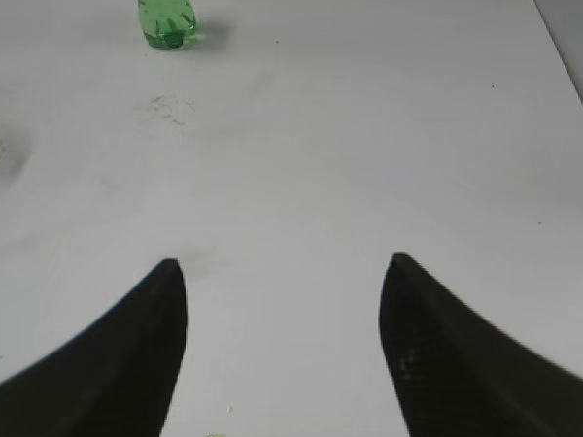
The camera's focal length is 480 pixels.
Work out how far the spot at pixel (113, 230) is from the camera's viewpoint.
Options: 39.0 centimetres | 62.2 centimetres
39.0 centimetres
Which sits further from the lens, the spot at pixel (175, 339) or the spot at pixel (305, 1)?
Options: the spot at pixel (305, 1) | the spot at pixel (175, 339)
the spot at pixel (305, 1)
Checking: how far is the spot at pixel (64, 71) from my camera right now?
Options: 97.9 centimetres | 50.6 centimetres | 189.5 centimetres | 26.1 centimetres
50.6 centimetres
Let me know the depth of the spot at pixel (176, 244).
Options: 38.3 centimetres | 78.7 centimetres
38.3 centimetres
